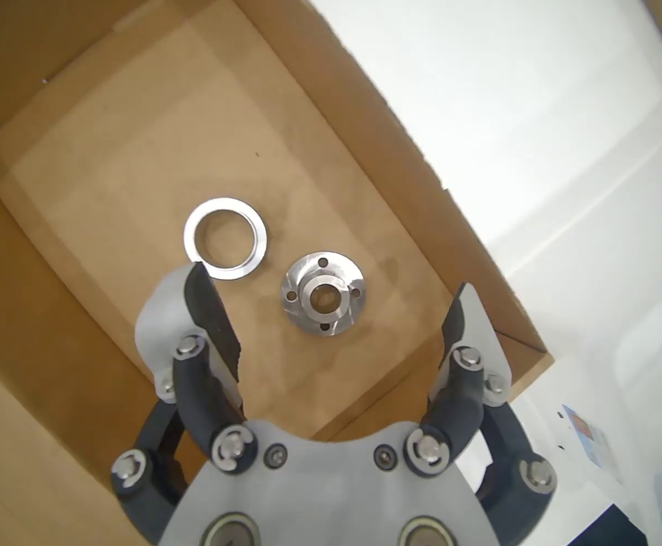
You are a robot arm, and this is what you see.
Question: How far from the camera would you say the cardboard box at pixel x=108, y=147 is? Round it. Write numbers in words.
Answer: Sixteen centimetres

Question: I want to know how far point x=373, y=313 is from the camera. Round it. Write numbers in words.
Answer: Twenty centimetres

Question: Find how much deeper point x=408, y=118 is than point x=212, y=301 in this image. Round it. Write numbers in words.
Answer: Eight centimetres

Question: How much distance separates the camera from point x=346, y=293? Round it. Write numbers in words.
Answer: Eighteen centimetres

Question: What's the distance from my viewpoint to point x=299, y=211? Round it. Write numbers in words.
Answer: Eighteen centimetres

